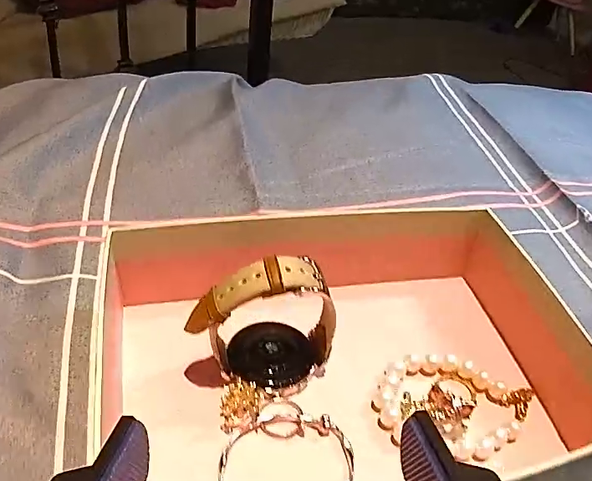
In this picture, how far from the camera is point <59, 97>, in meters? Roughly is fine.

0.39

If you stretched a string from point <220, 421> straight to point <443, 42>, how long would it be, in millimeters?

2401

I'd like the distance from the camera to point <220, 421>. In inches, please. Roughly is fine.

8

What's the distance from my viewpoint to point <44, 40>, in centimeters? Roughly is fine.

107

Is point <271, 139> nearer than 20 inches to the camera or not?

Yes.

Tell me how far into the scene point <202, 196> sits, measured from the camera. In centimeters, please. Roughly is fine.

32

